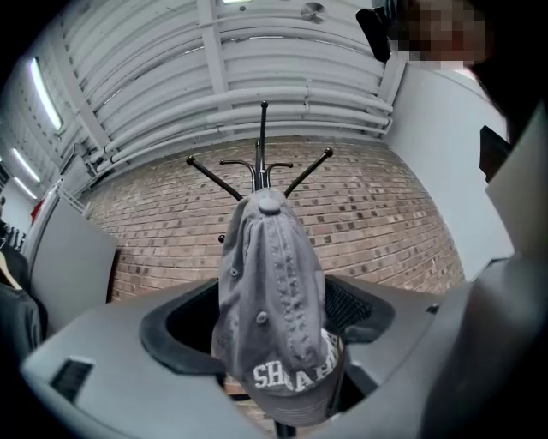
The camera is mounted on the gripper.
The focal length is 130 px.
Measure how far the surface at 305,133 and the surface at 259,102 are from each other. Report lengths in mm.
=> 619
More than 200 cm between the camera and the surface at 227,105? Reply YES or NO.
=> NO.
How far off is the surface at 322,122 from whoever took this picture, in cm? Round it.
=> 112
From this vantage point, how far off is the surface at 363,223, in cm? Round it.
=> 67
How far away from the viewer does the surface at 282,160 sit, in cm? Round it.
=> 98
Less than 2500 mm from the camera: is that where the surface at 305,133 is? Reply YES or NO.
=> YES.
